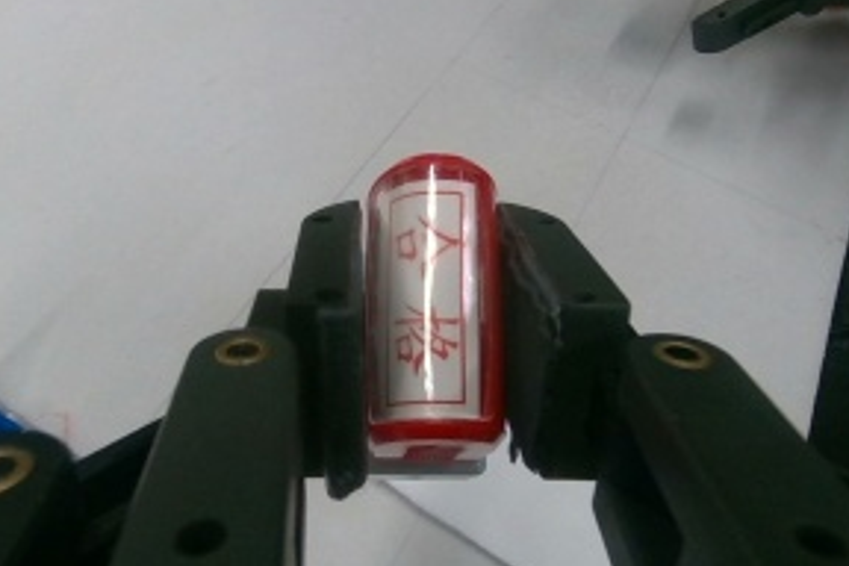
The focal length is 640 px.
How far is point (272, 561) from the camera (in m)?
0.051
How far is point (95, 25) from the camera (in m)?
0.309
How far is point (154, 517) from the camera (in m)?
0.055
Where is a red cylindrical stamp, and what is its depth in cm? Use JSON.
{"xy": [431, 263], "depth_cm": 10.2}
